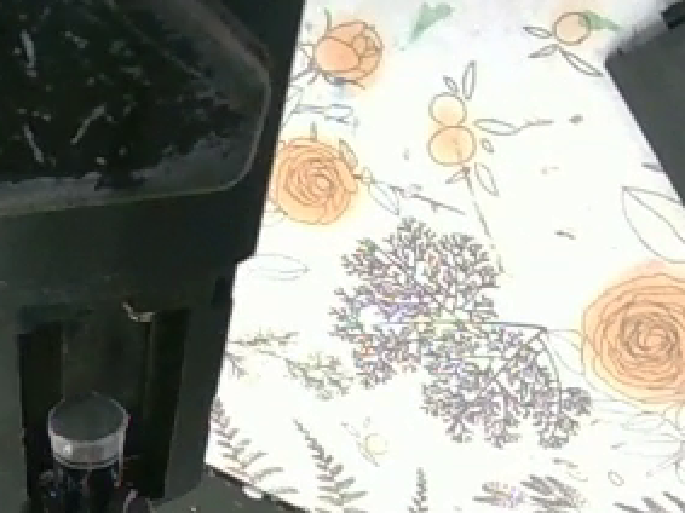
Which is closer to the camera if you compare point (601, 274) and point (42, 95)?
Answer:
point (42, 95)
What depth would a depth sensor at the camera report for point (632, 330)?
Answer:
12.5 inches
Could you estimate how far point (173, 228) is from the camera?
Answer:
4.6 inches
how far away is point (112, 214) from the camera in this shot
Answer:
4.4 inches
How far into the scene is point (35, 463), counting from the camera?
Answer:
5.5 inches
Estimate the camera's range to point (398, 310).
Answer:
13.2 inches
